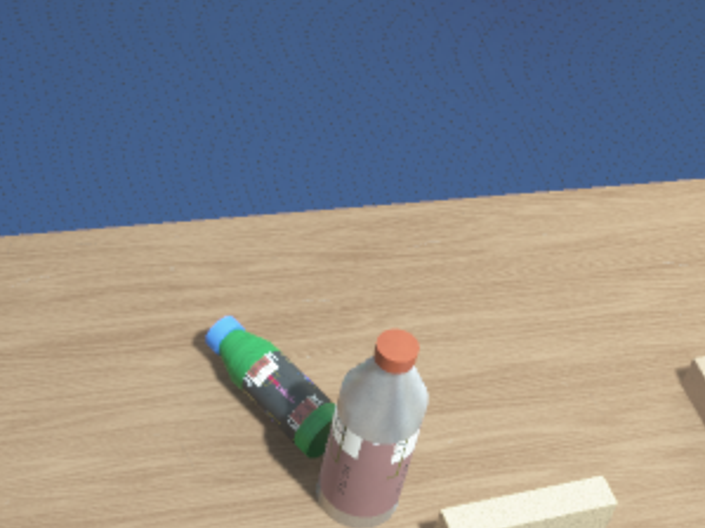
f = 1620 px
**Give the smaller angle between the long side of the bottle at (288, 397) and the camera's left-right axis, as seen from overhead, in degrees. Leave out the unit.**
48

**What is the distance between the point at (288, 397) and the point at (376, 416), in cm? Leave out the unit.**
13.1

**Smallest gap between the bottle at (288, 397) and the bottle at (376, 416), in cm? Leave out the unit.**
1.2

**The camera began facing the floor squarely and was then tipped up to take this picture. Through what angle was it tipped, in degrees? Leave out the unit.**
45

